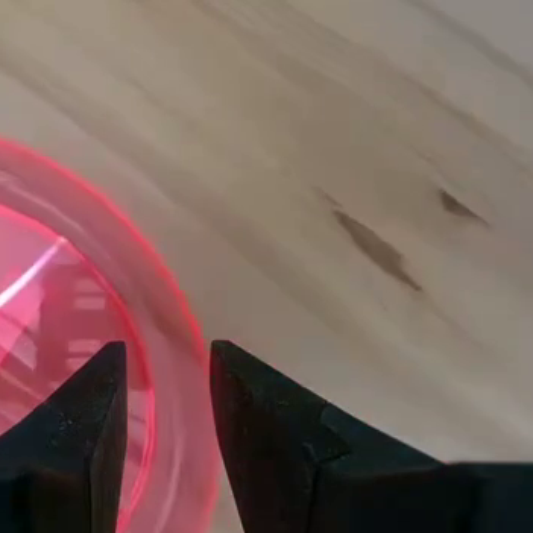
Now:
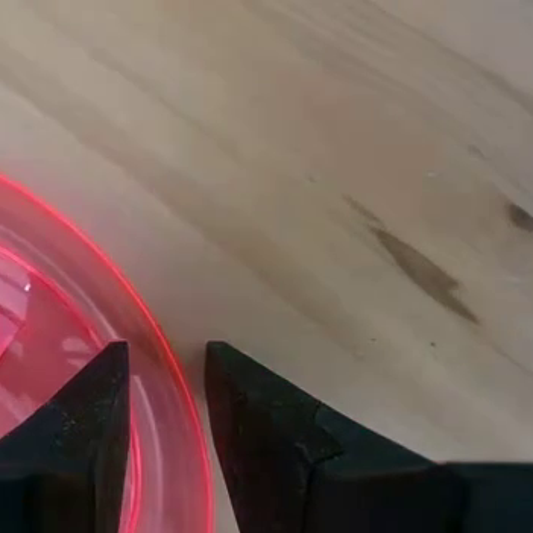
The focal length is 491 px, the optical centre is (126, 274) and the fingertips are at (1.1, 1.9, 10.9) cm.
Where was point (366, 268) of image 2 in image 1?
[330, 245]
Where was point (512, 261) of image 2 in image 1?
[448, 240]
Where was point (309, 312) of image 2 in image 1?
[284, 282]
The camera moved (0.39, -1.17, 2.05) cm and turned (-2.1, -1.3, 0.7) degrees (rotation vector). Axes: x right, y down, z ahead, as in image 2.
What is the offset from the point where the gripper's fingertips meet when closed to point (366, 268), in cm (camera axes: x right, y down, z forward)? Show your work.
Match in image 1: (330, 245)
Lens distortion: small
Without the rotation = (330, 245) rotated by (2.1, 1.3, -0.7) degrees = (343, 224)
Parallax in y = 224 - 268 = -44 px
Pixels from centre = 224 - 274 = -50 px
Depth = (focal length * move down - pixels from centre * move ahead) / parallax = (491 * (-1.17) - (-50) * 2.05) / (-44) = (-574.47 - (-102.5)) / (-44) = -471.97 / (-44) = 10.7 cm
Right of the camera = (x - centre x) * depth / focal length = (366 - 126) * 10.7 / 491 = 5.2 cm
Down from the camera = (y - centre y) * depth / focal length = (268 - 274) * 10.7 / 491 = -0.1 cm
Offset = (right, down, depth) - fingertips = (5.2, -0.1, 10.7) - (1.1, 1.9, 10.9) = (4.1, -2.0, -0.2) cm
Is that point where the fingertips would close? no
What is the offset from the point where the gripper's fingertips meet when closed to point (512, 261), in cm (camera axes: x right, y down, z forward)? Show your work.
Match in image 1: (448, 240)
Lens distortion: small
Without the rotation = (448, 240) rotated by (2.1, 1.3, -0.7) degrees = (465, 217)
Parallax in x = 465 - 512 = -47 px
Pixels from centre = 465 - 126 = 339 px
Depth = (focal length * move right - pixels from centre * move ahead) / parallax = (491 * 0.39 - 339 * 2.05) / (-47) = (191.49 - 694.95) / (-47) = -503.46 / (-47) = 10.7 cm
Right of the camera = (x - centre x) * depth / focal length = (512 - 126) * 10.7 / 491 = 8.4 cm
Down from the camera = (y - centre y) * depth / focal length = (261 - 274) * 10.7 / 491 = -0.3 cm
Offset = (right, down, depth) - fingertips = (8.4, -0.3, 10.7) - (1.1, 1.9, 10.9) = (7.3, -2.2, -0.2) cm
Is that point where the fingertips would close? no
